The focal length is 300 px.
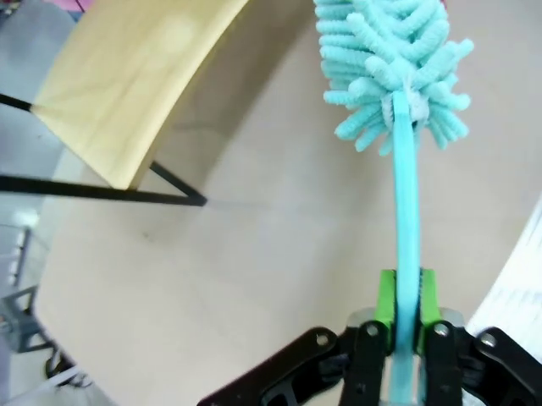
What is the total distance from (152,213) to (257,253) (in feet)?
0.510

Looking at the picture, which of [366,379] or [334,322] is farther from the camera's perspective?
[334,322]

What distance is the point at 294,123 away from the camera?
1.220 feet

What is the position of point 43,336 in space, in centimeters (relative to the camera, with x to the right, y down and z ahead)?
(-136.7, 69.1, 132.2)

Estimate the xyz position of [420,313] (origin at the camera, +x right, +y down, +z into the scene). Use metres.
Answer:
(0.056, 0.037, 0.107)

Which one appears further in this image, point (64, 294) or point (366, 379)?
point (64, 294)

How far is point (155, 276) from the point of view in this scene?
0.396 meters

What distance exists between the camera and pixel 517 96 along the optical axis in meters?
0.335

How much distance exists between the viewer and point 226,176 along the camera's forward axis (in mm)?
383

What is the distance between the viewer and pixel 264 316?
0.375 metres

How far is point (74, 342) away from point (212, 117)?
1.446 feet

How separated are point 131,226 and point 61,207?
156mm

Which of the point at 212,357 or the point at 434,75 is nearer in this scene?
the point at 434,75

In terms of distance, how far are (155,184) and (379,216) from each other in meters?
0.297

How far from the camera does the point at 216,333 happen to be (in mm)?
383

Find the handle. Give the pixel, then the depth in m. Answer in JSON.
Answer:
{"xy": [406, 212], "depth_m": 0.121}

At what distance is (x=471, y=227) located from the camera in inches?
13.44

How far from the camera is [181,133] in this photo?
1.280ft
